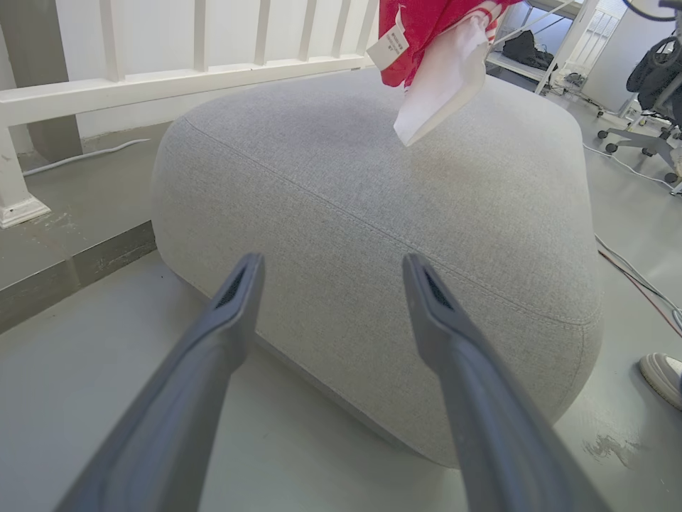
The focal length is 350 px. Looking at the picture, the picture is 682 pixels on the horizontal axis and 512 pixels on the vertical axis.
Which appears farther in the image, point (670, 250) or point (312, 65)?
point (670, 250)

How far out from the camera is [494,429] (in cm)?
6.4

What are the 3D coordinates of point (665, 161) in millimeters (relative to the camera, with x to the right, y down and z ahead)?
(2348, -681, 2509)

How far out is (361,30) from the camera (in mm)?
1233

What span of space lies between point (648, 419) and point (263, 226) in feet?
2.704

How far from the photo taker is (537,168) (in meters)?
0.475

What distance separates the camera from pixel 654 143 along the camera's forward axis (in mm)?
2379

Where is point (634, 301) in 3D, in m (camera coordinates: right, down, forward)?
(0.826, 0.129, 0.995)

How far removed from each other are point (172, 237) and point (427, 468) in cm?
47.8

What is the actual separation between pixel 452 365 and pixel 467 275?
253 millimetres

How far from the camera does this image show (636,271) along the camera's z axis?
1113mm

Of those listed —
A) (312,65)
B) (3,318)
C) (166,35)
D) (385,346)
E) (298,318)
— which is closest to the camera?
(385,346)

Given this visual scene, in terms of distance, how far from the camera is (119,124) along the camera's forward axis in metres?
0.795

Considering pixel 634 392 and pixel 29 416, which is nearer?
pixel 29 416

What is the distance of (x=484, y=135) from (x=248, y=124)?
335 mm

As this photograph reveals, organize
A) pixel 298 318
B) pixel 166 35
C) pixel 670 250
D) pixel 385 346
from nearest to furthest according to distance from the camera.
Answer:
pixel 385 346 → pixel 298 318 → pixel 166 35 → pixel 670 250

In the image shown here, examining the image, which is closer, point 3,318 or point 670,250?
point 3,318

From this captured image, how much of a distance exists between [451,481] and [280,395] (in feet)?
0.879

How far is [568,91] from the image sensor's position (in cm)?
319.7

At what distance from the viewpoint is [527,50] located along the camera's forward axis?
271.0cm

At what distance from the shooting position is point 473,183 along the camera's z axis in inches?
15.27

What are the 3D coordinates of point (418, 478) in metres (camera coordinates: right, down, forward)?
(0.106, 0.306, 0.485)

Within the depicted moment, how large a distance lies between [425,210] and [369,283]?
9.1 cm
